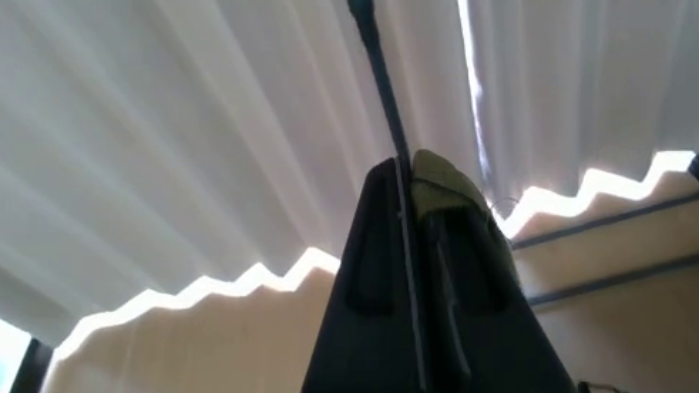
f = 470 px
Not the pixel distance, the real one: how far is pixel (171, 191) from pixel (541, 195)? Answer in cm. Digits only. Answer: 94.3
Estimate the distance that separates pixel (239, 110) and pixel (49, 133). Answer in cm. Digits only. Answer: 37.3
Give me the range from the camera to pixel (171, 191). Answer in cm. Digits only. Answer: 109.5
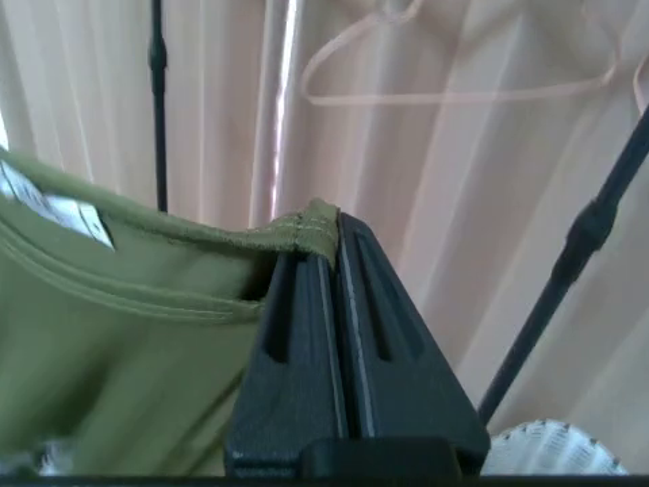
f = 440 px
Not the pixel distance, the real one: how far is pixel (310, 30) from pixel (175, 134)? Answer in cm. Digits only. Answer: 42.7
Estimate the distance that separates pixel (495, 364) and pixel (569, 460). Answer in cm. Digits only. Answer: 18.8
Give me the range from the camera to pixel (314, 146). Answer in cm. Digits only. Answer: 79.9
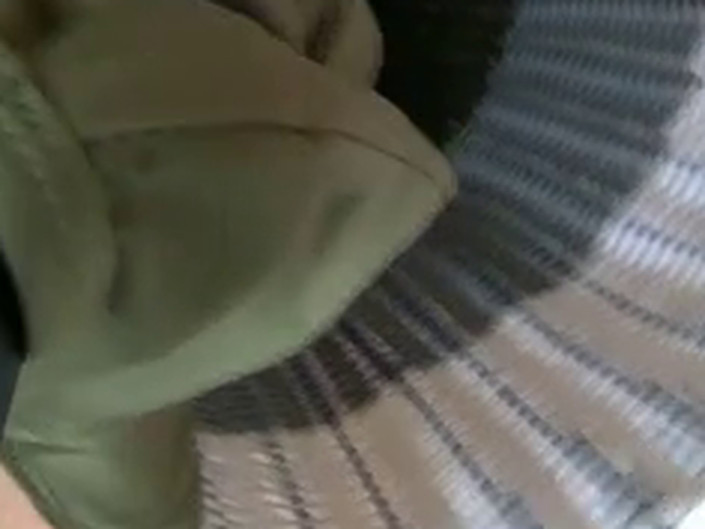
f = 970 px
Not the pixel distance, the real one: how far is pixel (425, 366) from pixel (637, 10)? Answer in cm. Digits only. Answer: 20.8
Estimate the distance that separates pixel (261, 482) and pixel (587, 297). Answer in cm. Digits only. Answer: 16.2
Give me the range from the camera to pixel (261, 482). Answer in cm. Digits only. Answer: 39.2
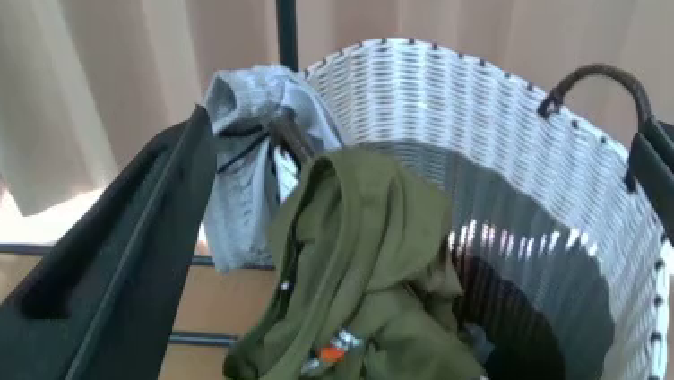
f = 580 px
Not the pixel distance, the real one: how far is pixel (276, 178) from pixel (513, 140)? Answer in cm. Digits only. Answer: 31.8
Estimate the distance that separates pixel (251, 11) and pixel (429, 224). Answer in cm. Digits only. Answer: 54.4
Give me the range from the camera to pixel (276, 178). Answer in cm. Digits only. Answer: 50.2
